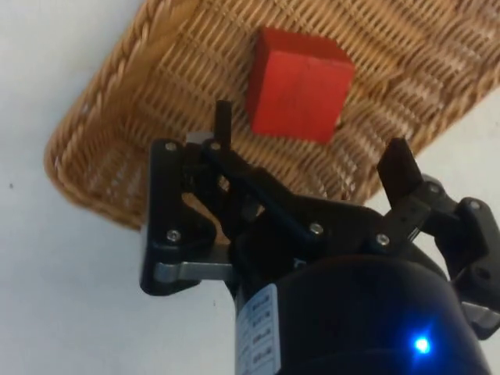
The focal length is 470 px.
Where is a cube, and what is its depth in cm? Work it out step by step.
Pixel: (298, 85)
Edge pixels: (289, 138), (309, 35)
Size in the image = sqrt((309 - 289)**2 + (138 - 35)**2) = 105 px
Physical size ~ 6.5 cm
Depth = focal length * physical size / size in the image = 470 * 6.5 / 105 = 29.1 cm
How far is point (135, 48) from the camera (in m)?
0.25
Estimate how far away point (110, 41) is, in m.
0.31
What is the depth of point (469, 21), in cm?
30.1
